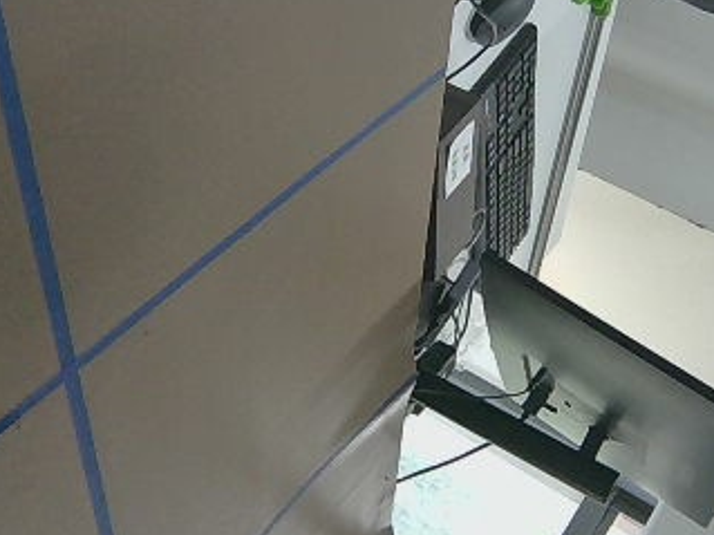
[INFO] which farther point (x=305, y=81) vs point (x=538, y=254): Point (x=538, y=254)
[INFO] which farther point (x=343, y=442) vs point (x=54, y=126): Point (x=343, y=442)
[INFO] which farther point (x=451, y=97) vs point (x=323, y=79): Point (x=451, y=97)
